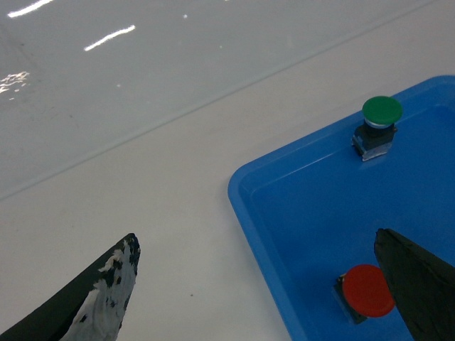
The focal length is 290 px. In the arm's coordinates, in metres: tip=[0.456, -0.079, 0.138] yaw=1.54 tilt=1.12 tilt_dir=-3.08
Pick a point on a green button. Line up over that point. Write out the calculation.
Green button: at (381, 109)
Where the gripper would land: (292, 313)
Gap right in the image ≈ 0.119 m
Gap up in the image ≈ 0.183 m
Image right, in the arm's axes = (cos(yaw), sin(yaw)) = (cos(1.54), sin(1.54)) = (0.031, 1.000)
Image up, in the arm's axes = (-sin(yaw), cos(yaw)) = (-1.000, 0.031)
Move = gap right × image right + gap up × image up = 0.119 × (0.031, 1.000) + 0.183 × (-1.000, 0.031) = (-0.179, 0.125) m
Goal = tip + move = (0.456, -0.079) + (-0.179, 0.125) = (0.277, 0.046) m
Distance to move = √((-0.179)² + 0.125²) = 0.218 m
Lined up to begin with (within 0.02 m)? 0.218 ≥ 0.02, so no
